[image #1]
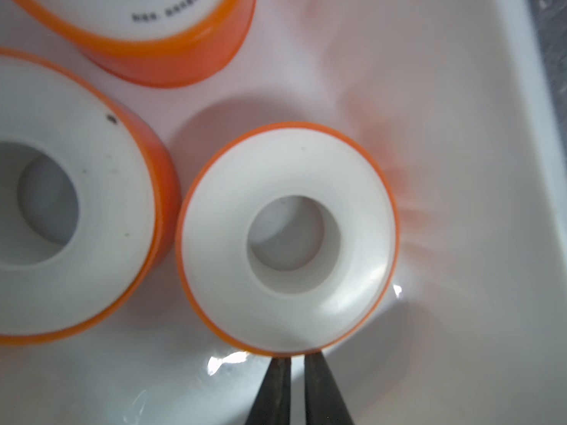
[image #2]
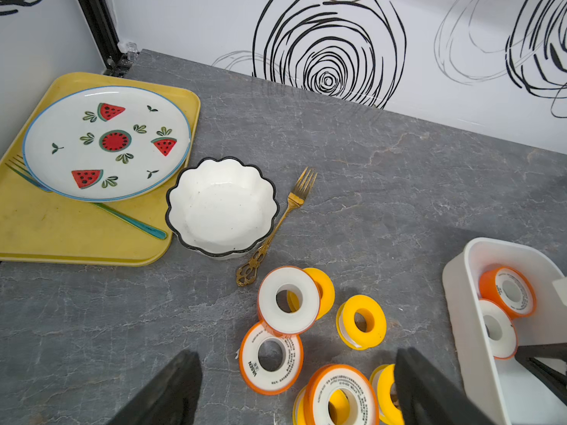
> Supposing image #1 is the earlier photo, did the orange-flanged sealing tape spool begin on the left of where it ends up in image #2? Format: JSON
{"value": "yes"}
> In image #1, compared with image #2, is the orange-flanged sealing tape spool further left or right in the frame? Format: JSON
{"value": "left"}
